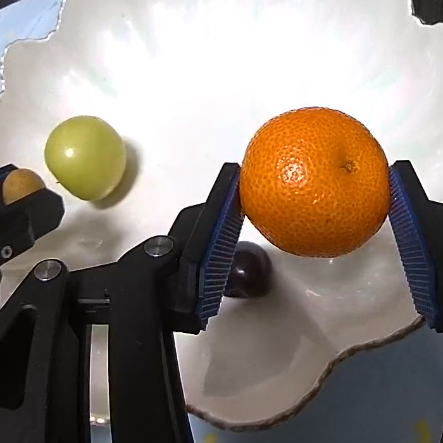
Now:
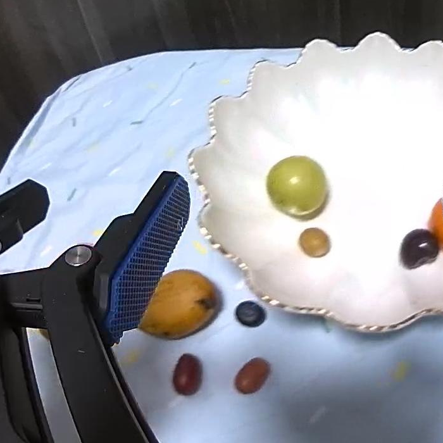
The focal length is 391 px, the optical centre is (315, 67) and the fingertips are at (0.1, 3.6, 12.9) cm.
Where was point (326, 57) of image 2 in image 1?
out of view
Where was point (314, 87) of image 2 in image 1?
[147, 17]
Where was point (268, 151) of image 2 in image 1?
[81, 107]
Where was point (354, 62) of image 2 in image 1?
out of view
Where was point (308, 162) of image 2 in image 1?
[96, 124]
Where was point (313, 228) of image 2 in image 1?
[104, 219]
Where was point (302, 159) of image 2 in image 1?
[89, 120]
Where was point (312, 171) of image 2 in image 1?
[100, 137]
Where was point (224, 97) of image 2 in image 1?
[20, 41]
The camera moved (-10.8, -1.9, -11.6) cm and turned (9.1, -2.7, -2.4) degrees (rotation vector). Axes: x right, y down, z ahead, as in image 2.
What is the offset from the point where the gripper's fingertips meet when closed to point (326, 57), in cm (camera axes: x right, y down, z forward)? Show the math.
Match in image 1: out of view, so can't triangulate
Estimated depth ≈ 39.1 cm
Right of the camera = (x − centre x) × depth / focal length = (326 − 315) × 39.1 / 391 = 1.1 cm
Down from the camera = (y − centre y) × depth / focal length = (57 − 67) × 39.1 / 391 = -1.0 cm
From the fingertips = (right, down, depth) − fingertips = (1.1, -1.0, 39.1) − (0.1, 3.6, 12.9) = (1.0, -4.6, 26.2) cm
Between the fingers? no
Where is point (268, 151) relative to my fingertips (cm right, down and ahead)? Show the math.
Match in image 1: (81, 107)
Lens distortion: too large to triangulate
Estimated depth ≈ 35.0 cm
Right of the camera ≈ -4.4 cm
Down from the camera ≈ 7.7 cm
From the fingertips = (right, down, depth) − fingertips = (-4.4, 7.7, 35.0) − (0.1, 3.6, 12.9) = (-4.5, 4.1, 22.1) cm
Between the fingers? no
